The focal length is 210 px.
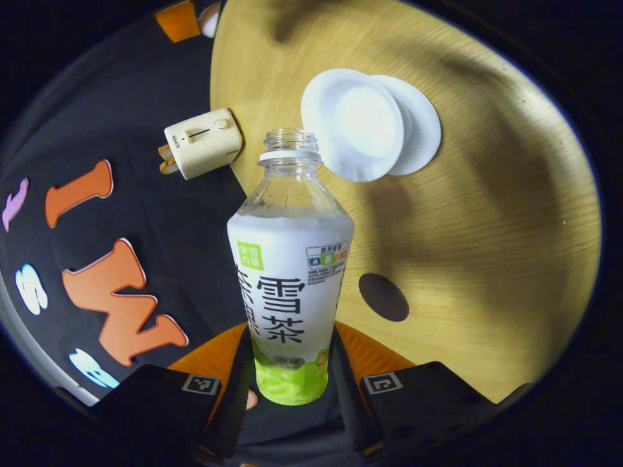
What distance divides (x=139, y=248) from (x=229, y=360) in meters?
0.495

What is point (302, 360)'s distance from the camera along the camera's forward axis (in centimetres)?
9.6

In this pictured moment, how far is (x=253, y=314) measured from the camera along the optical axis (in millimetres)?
92

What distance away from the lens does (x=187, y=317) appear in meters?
0.425

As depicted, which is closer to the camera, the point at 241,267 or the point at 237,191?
the point at 241,267

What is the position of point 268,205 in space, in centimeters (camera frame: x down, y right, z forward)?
(-1.3, -1.7, 8.1)

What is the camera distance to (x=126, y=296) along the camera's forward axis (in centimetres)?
35.2

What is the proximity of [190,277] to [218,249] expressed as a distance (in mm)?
118

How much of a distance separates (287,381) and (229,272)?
48.2 cm

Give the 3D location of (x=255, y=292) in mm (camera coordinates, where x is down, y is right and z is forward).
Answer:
(29, -24, 84)

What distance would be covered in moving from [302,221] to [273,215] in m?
0.011

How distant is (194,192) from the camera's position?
488 millimetres

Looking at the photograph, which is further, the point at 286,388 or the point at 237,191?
the point at 237,191

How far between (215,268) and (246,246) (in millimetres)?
505

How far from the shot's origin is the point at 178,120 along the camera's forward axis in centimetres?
43.3

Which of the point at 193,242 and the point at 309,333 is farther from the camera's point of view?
the point at 193,242

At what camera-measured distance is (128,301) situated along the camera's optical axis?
35.3cm

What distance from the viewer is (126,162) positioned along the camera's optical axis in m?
0.344

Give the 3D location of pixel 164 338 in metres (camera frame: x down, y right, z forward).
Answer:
(0.325, -0.383, 0.382)

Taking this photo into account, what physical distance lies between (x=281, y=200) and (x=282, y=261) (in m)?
0.027

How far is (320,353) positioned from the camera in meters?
0.102
